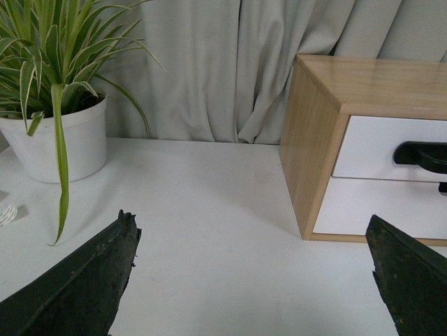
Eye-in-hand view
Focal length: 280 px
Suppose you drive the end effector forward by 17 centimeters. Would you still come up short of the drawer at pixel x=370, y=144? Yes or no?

yes

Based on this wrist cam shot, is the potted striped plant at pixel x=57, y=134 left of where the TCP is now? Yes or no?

yes

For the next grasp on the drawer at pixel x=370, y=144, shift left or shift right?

Right.

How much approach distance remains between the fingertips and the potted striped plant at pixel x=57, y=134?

About 26 centimeters, forward only.

